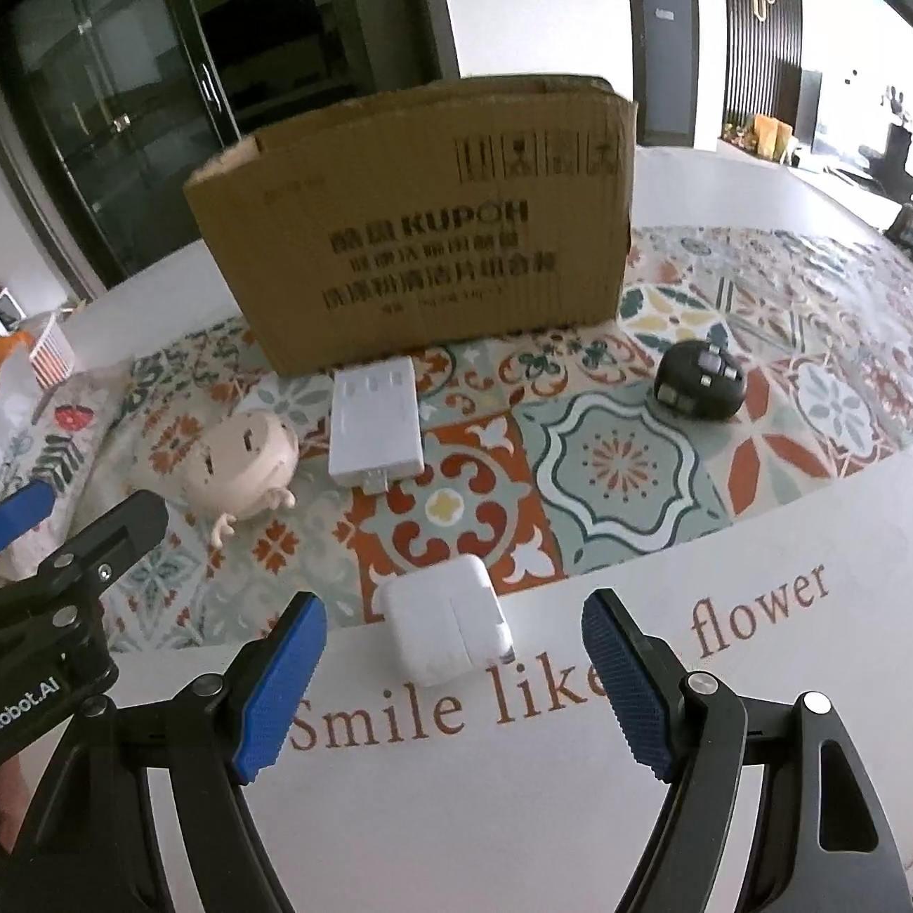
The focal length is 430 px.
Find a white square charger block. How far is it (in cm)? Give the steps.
Pixel: (447, 626)
Edges: (394, 639), (498, 603)
Apparent span = √((498 - 394)² + (639 - 603)²) = 110 px
Real span ≈ 4.2 cm
Distance from the camera = focal length · real span / apparent span = 430 · 4.2 / 110 = 16.4 cm
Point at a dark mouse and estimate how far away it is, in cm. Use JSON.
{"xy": [701, 381], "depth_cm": 20.0}
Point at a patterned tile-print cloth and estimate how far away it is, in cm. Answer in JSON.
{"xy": [557, 470], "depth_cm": 21.5}
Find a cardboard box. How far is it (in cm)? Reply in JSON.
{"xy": [389, 223], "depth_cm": 18.9}
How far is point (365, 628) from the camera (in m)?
0.187
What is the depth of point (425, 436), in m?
0.237
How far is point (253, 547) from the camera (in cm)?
21.7
